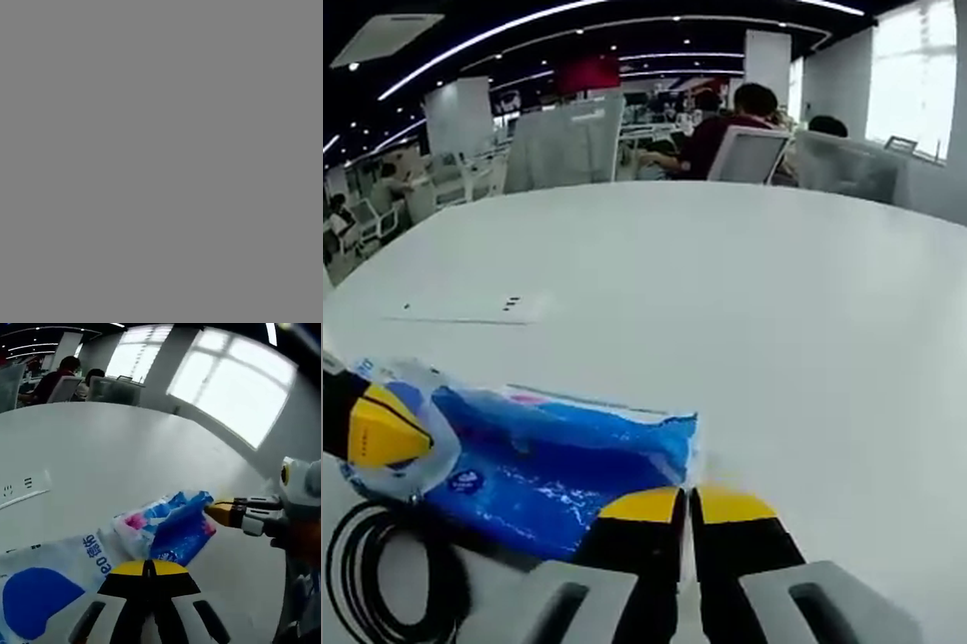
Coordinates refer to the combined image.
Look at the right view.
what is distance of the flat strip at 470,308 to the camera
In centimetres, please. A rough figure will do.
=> 37
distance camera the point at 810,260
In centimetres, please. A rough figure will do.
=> 40
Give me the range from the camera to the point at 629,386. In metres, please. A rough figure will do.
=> 0.24
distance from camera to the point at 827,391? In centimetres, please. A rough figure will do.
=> 22
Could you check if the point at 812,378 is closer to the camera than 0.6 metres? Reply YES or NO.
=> YES.
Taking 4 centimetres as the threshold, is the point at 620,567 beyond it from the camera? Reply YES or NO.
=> YES.
